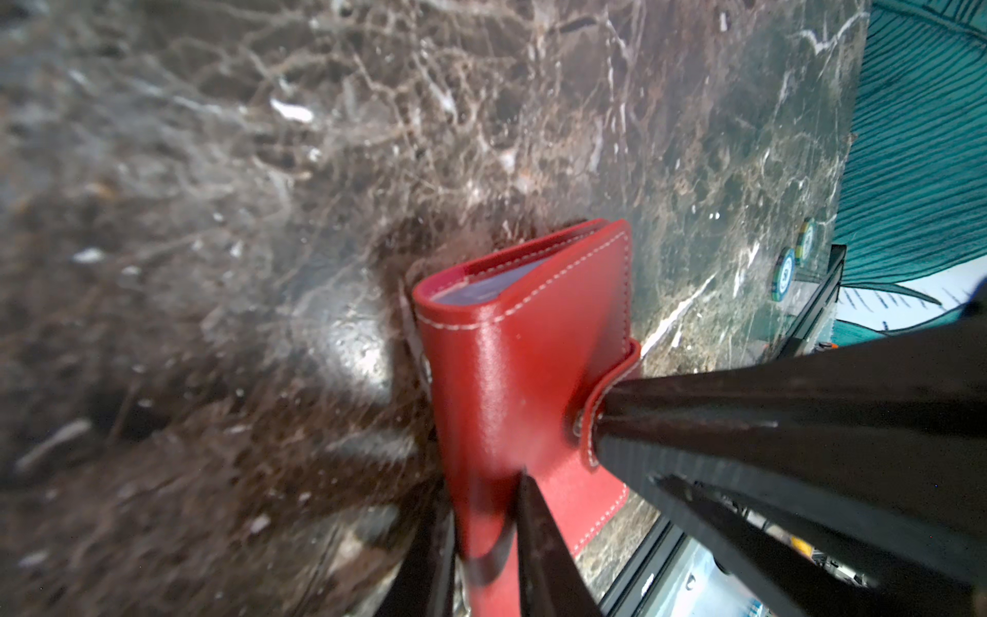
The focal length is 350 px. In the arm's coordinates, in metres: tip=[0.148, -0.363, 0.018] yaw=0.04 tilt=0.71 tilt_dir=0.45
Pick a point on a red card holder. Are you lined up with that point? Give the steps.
Red card holder: at (526, 313)
Spot straight below the gripper: (480, 498)
Gap right in the image ≈ 0.001 m
Gap up in the image ≈ 0.051 m
Image right, in the arm's axes = (cos(yaw), sin(yaw)) = (cos(0.04), sin(0.04)) = (0.999, 0.040)
Image up, in the arm's axes = (-sin(yaw), cos(yaw)) = (-0.040, 0.999)
Move = gap right · image right + gap up · image up = 0.001 · (0.999, 0.040) + 0.051 · (-0.040, 0.999) = (-0.001, 0.051) m
Target = tip + move = (0.148, -0.363) + (-0.001, 0.051) = (0.147, -0.312) m
Length of the move = √((-0.001)² + 0.051²) = 0.051 m
Lined up (within 0.02 m)? 0.051 ≥ 0.02, so no
